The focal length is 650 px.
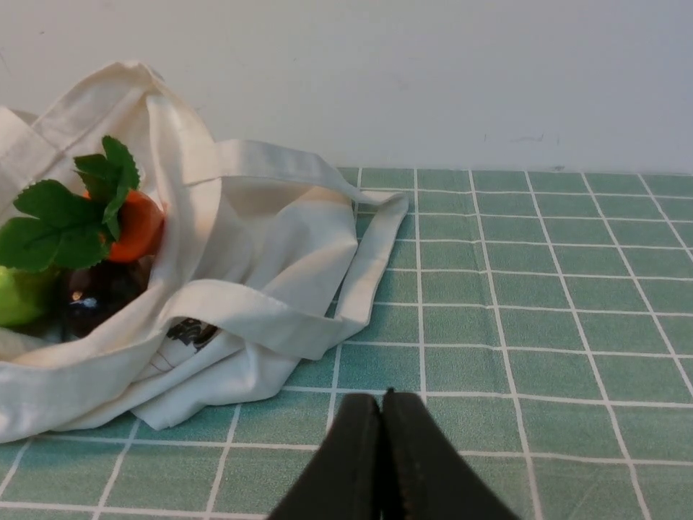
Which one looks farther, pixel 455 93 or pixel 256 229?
pixel 455 93

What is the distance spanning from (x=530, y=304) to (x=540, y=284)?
0.025 meters

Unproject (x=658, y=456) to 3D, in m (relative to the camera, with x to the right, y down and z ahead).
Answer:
(0.051, 0.032, 0.107)

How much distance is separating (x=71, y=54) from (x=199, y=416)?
341 mm

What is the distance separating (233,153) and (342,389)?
0.487 feet

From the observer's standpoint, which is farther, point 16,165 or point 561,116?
point 561,116

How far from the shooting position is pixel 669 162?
57.0cm

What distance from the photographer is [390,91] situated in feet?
1.767

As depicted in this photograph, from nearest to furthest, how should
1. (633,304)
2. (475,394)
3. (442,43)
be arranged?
(475,394)
(633,304)
(442,43)

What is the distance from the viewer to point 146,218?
1.098ft

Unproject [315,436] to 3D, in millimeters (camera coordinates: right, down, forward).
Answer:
(-15, 88, 325)

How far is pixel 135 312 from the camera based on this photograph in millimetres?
304

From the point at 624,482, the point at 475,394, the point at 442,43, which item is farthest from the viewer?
the point at 442,43

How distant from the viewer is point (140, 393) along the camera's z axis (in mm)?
309

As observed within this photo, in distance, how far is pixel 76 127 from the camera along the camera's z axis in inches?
15.98

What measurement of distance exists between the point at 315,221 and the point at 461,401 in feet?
0.483

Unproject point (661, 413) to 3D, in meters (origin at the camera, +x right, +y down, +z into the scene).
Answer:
(0.051, 0.025, 0.107)

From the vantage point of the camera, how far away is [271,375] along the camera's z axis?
33.0cm

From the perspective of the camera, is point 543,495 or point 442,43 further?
point 442,43

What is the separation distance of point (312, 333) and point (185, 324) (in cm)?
6.5

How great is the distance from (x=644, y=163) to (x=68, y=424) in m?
0.498

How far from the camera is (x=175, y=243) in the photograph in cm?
33.7

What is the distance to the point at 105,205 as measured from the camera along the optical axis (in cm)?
31.9
